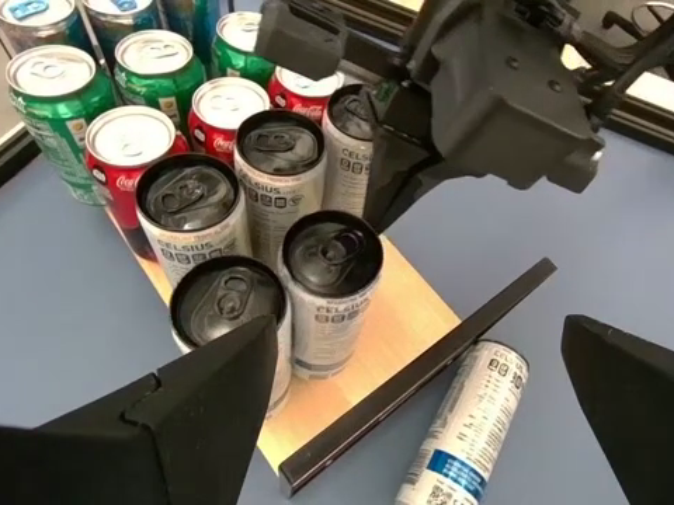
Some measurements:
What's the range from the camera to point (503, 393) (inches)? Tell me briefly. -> 14.3 in.
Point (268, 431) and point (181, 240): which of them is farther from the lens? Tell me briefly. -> Point (268, 431) is farther.
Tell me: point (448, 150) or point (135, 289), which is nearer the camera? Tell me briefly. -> Point (448, 150) is nearer the lens.
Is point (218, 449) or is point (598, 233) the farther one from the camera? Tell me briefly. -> Point (598, 233), by depth.
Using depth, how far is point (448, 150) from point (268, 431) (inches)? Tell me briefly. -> I get 10.2 in.
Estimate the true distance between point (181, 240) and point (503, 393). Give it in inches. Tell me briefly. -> Approximately 10.8 in.
